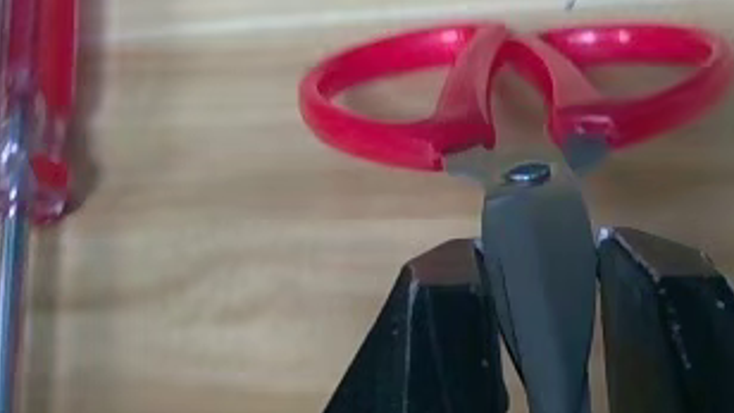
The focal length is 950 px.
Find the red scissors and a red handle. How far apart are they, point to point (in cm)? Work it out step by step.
Red scissors: pixel (539, 230), depth: about 10.3 cm
Red handle: pixel (475, 48), depth: about 20.5 cm
Offset across the image: about 3.6 cm
Depth offset = 20.5 - 10.3 = 10.2 cm
Straight-line distance = sqrt(offset across the image^2 + depth offset^2) = sqrt(3.6^2 + 10.2^2) = 10.8 cm
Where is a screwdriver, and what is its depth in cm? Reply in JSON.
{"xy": [25, 60], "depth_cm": 21.6}
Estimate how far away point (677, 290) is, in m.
0.083
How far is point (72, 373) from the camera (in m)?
0.196
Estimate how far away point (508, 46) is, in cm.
20.5
